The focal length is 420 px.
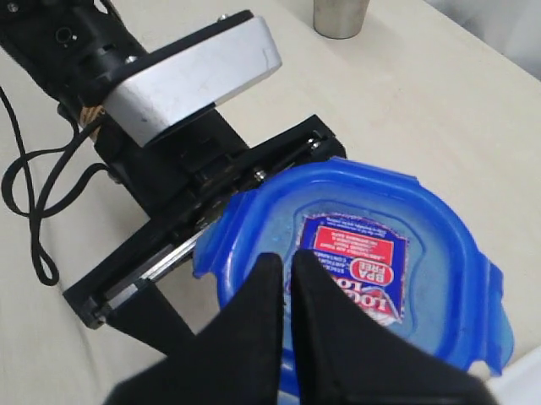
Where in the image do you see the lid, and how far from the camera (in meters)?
[423, 252], 0.149 meters

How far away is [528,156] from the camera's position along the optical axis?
17.27 inches

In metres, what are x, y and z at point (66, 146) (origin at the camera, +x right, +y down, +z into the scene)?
(-0.200, -0.037, 0.414)

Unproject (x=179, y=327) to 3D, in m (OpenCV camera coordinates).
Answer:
(-0.040, 0.064, 0.186)

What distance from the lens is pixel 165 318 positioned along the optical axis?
184mm

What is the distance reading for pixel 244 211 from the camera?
0.513ft

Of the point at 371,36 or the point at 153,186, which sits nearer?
the point at 153,186

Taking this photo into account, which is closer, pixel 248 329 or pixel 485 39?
pixel 248 329

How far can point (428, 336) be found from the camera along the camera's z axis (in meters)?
0.13

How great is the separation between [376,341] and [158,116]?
116 mm

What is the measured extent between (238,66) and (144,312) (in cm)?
11.2

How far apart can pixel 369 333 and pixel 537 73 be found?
0.56 metres

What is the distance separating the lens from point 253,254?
0.490 ft

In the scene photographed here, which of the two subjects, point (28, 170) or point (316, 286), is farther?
point (28, 170)

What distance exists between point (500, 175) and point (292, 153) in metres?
0.31

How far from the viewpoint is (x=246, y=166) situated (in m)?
0.19

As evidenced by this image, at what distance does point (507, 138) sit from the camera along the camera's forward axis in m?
0.45

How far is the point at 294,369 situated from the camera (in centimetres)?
12.6
